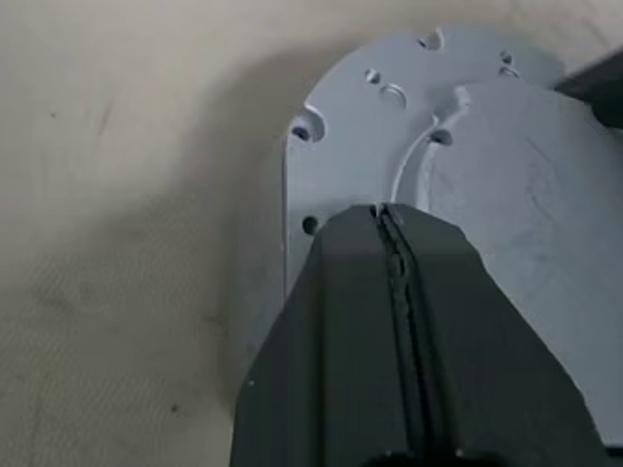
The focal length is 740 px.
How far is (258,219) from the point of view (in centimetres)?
12.1

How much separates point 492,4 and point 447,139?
96 mm

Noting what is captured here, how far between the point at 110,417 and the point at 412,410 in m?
0.065

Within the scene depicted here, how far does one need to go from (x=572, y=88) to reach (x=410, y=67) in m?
0.036

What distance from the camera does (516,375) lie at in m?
0.066

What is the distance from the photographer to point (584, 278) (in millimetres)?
118

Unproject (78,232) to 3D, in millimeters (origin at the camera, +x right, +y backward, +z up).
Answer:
(-39, -122, 0)

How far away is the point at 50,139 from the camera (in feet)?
0.417

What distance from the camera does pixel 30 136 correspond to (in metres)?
0.126

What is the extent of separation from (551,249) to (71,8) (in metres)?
0.100

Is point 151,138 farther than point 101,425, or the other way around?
point 151,138

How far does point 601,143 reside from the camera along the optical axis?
134mm

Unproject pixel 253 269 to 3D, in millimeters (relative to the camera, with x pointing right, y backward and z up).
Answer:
(-9, -120, -6)

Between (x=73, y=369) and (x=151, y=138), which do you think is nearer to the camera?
(x=73, y=369)

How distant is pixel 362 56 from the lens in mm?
125

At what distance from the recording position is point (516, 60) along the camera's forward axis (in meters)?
0.142

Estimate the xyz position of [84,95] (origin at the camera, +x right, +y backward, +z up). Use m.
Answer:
(-0.042, -0.133, 0.025)

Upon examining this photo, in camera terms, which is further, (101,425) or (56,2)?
(56,2)

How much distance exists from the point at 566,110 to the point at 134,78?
0.268 ft

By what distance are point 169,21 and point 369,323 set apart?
0.329 ft

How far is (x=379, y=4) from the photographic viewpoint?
0.178 meters
